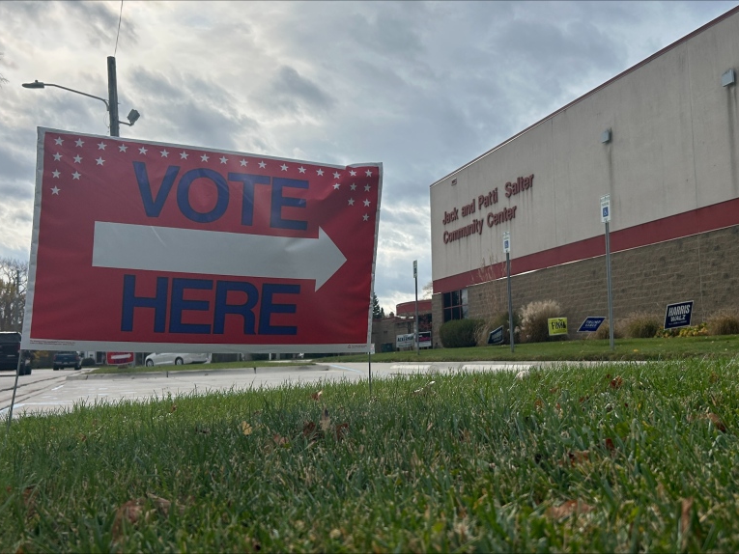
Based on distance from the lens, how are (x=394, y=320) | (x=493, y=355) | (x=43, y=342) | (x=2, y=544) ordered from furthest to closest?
(x=394, y=320), (x=493, y=355), (x=43, y=342), (x=2, y=544)

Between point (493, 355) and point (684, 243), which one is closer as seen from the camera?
point (493, 355)

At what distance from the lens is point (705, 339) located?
14390 millimetres

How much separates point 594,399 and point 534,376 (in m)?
1.76

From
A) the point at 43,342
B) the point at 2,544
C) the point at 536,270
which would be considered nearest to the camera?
the point at 2,544

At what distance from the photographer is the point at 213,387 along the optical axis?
12414mm

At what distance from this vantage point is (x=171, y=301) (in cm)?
546

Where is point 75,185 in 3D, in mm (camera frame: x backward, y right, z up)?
(-5305, -2175, 679)

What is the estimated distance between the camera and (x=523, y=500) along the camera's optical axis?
2376mm

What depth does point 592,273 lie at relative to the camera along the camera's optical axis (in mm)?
24458

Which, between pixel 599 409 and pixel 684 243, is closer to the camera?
pixel 599 409

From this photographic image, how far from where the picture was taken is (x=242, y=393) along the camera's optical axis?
7.77 meters

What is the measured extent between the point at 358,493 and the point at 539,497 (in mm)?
672

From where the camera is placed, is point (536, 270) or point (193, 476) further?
point (536, 270)

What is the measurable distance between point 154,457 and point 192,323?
2117mm

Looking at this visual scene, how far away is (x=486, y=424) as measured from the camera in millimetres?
3499

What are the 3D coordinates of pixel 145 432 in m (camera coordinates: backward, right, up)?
(-4.37, -1.38, -0.96)

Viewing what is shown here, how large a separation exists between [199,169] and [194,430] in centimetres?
219

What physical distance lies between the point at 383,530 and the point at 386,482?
21.9 inches

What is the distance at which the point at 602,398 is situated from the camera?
3.93 meters

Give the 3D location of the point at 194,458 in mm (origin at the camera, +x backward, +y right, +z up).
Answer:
(-3386, -836, -875)

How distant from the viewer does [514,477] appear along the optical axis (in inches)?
102

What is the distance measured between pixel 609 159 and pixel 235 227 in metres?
21.3
